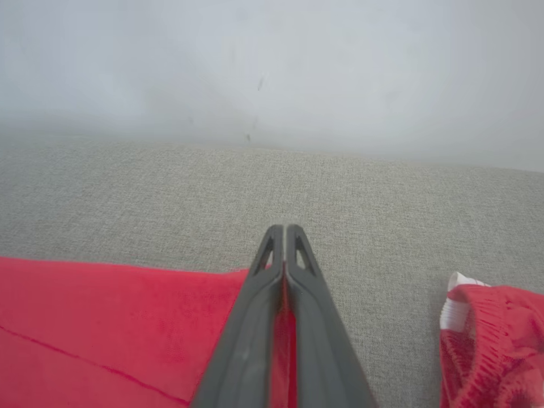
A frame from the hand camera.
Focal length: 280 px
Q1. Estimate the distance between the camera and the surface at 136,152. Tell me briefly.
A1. 0.30m, roughly.

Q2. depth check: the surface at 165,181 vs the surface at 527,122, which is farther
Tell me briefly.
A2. The surface at 527,122 is more distant.

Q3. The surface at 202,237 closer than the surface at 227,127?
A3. Yes

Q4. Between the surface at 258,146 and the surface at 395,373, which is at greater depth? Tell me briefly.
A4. It's the surface at 258,146.

